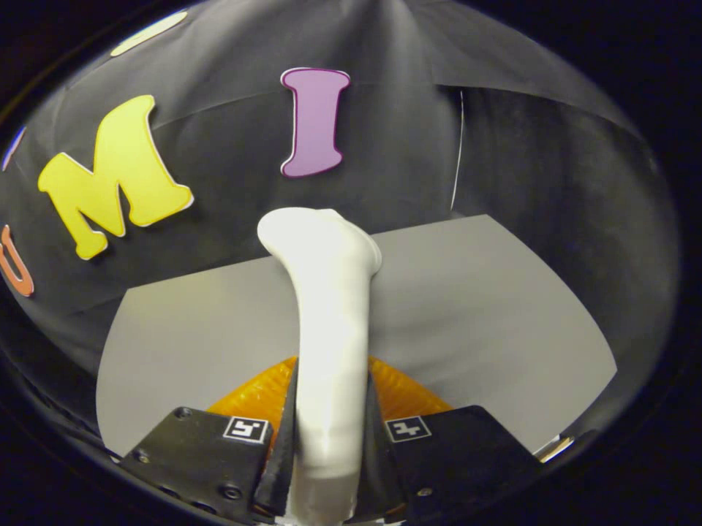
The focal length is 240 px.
[INFO] farther of the spot at 525,331 and the spot at 417,98: the spot at 417,98
[INFO] the black cloth wall at 517,161 depth value: 12.7 inches
[INFO] Euclidean the black cloth wall at 517,161–the spot at 431,347: 17.2 inches
